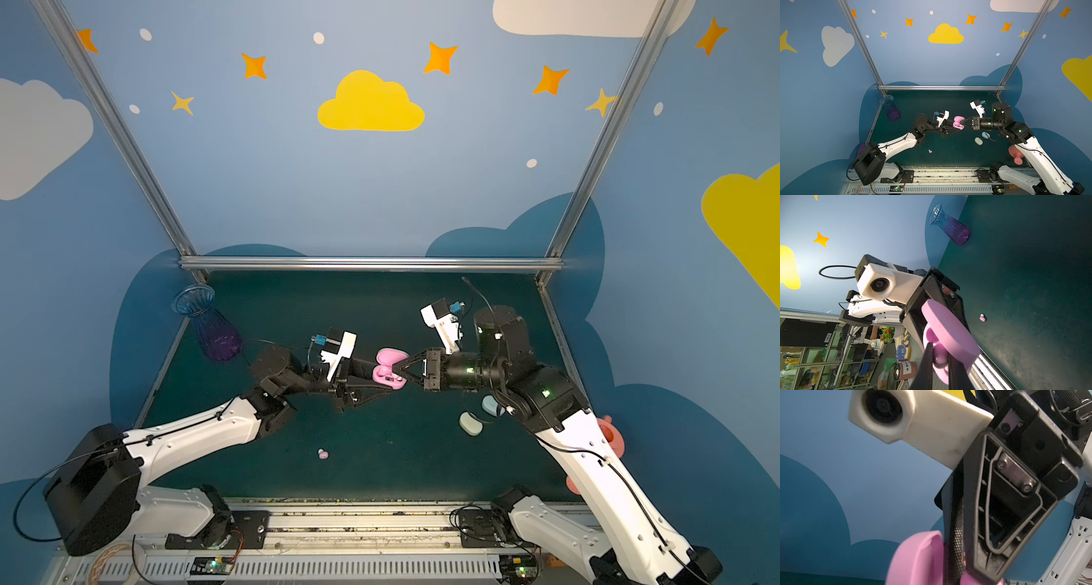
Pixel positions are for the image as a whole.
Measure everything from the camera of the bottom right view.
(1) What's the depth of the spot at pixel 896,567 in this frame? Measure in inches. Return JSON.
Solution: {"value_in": 2.7}
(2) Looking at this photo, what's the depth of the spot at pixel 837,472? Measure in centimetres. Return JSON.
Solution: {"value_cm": 61.2}
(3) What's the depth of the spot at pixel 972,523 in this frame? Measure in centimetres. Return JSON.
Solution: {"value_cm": 9.0}
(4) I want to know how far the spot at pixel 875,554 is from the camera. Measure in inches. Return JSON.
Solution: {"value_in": 25.4}
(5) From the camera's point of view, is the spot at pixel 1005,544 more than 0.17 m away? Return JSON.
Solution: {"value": false}
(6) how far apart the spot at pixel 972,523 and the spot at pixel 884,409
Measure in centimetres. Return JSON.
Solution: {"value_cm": 8.1}
